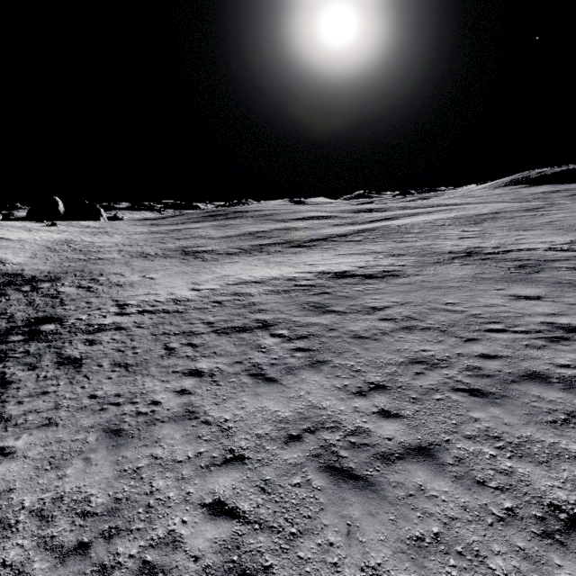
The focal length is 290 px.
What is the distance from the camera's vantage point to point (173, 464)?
6234mm

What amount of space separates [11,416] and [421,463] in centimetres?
1126

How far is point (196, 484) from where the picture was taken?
5.72 metres

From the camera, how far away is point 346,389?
315 inches

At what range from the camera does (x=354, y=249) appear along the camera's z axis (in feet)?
94.3

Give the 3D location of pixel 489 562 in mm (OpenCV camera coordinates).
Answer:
(2824, 3847, 4043)

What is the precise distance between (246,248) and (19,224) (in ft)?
214

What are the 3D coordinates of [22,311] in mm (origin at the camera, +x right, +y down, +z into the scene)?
(-17975, 1617, 19531)

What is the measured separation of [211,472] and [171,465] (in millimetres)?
980

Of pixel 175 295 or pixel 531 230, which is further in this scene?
pixel 531 230

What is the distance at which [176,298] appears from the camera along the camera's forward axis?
19.0 metres

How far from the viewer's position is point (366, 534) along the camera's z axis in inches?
179

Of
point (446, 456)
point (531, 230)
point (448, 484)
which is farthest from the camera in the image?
point (531, 230)

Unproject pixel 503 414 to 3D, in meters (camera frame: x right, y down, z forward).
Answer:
(4.86, 2.85, 6.49)

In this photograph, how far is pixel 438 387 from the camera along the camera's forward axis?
7.62 meters

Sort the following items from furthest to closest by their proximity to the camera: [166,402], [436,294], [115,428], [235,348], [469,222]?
[469,222] → [436,294] → [235,348] → [166,402] → [115,428]

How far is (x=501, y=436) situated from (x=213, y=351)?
29.5ft

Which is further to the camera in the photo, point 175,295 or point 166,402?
point 175,295

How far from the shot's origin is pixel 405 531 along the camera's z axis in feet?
14.8

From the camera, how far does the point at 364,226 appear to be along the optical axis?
44.8 metres

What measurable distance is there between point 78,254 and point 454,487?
46115mm

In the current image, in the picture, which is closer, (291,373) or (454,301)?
(291,373)

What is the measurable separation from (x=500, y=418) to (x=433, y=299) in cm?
787
